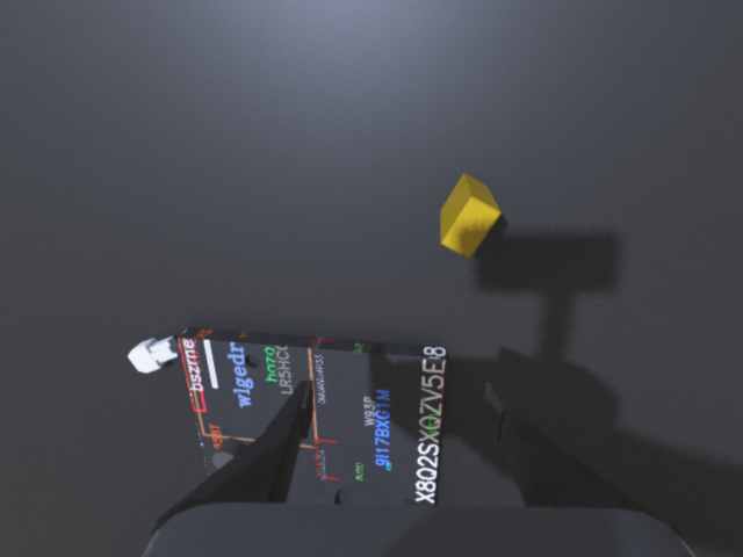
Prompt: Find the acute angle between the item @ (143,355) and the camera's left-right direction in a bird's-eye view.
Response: 25 deg

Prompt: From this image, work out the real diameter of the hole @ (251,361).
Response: 9 millimeters

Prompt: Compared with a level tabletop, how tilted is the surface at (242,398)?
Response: 0 deg

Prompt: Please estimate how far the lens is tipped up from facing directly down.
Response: 25 deg

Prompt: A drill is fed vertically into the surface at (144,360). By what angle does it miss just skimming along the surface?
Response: 90 deg

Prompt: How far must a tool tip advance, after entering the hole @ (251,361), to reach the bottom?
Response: 4 millimeters

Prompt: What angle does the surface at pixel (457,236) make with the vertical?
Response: 89 deg

